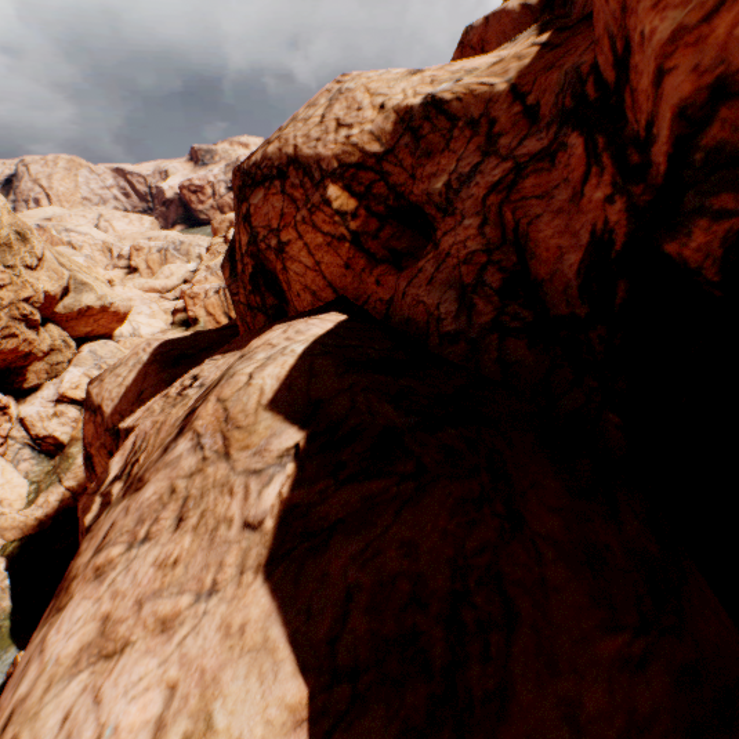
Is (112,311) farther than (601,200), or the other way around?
(112,311)

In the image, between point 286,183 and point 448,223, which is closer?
point 448,223

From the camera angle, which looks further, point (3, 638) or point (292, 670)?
point (3, 638)

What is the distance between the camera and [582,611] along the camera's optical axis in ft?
13.7

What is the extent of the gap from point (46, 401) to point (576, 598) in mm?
45130

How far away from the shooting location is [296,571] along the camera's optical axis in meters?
5.46

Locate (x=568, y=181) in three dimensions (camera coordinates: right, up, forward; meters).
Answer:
(3.46, 3.27, 7.31)

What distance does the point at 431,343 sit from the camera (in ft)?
31.0

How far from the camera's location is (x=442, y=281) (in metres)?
9.47

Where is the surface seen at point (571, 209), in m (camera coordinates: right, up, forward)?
(3.47, 2.77, 7.27)

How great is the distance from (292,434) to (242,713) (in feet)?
11.1

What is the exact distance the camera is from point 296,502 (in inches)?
240

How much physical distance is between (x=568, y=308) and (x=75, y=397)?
42.0 metres

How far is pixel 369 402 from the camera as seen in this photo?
694 cm

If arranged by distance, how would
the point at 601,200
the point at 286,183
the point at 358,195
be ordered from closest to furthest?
the point at 601,200 < the point at 358,195 < the point at 286,183

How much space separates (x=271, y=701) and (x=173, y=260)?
3278 inches

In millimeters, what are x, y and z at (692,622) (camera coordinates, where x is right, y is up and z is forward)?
(2953, -2288, 4040)

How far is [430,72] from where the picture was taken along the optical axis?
37.6ft

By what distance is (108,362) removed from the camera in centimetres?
4120

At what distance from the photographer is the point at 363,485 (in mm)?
5900

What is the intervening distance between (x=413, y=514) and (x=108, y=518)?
6.04 metres

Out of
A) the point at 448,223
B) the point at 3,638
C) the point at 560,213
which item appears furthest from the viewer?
the point at 3,638

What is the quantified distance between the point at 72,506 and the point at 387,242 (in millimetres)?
34967
